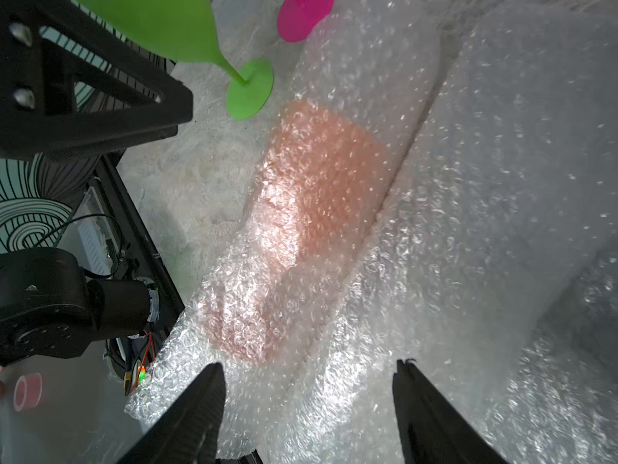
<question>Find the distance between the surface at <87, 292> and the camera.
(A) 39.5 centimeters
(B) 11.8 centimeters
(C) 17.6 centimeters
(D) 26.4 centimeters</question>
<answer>D</answer>
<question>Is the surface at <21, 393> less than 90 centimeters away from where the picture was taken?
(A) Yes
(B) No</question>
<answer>A</answer>
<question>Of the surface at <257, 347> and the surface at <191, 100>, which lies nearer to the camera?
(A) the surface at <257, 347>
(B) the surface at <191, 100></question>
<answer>B</answer>
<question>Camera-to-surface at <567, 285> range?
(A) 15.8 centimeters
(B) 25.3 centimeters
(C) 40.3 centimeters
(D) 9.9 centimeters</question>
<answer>A</answer>
